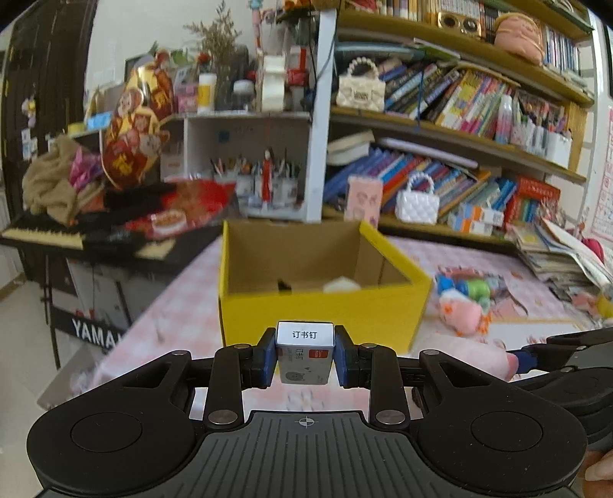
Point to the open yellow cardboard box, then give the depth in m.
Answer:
(322, 312), 0.285 m

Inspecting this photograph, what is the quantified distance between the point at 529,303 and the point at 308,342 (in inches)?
24.25

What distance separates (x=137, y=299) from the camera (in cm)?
105.4

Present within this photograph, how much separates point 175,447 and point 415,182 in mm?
820

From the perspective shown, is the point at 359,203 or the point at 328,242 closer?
the point at 328,242

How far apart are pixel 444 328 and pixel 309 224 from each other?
276 mm

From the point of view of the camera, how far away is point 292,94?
2.367 ft

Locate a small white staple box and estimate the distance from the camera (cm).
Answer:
[305, 351], 12.6 cm

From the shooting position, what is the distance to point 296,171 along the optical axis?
914 millimetres

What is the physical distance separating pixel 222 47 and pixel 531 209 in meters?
1.172

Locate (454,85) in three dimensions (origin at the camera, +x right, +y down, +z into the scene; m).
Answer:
(0.420, -0.511, 0.623)

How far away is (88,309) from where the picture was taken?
3.614ft

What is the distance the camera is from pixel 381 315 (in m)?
0.308

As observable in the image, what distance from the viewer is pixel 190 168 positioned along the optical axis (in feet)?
2.653

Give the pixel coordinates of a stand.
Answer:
[46, 294]

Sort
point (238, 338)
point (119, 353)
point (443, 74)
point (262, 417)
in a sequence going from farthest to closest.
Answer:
point (443, 74) → point (119, 353) → point (238, 338) → point (262, 417)

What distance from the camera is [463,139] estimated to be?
705 millimetres

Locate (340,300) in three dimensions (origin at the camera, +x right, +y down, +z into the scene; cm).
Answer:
(3.2, 3.7, 28.2)

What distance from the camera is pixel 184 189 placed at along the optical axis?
748 mm

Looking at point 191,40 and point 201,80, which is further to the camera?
point 191,40
